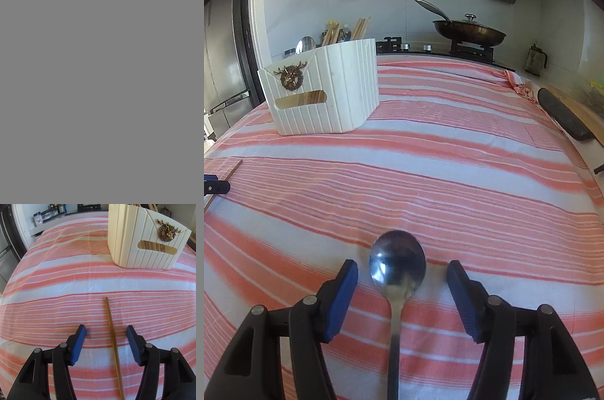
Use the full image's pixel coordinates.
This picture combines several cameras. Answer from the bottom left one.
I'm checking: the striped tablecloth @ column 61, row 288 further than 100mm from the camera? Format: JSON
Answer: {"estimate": true}
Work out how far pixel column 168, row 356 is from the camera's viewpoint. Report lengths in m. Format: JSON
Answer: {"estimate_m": 0.054}
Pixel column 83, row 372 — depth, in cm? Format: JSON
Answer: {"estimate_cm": 9.5}
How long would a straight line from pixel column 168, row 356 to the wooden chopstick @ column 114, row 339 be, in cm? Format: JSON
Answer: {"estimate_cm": 7.3}
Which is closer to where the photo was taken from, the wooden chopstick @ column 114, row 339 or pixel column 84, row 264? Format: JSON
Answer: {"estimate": "wooden chopstick @ column 114, row 339"}
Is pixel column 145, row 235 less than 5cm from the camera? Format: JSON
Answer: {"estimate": false}
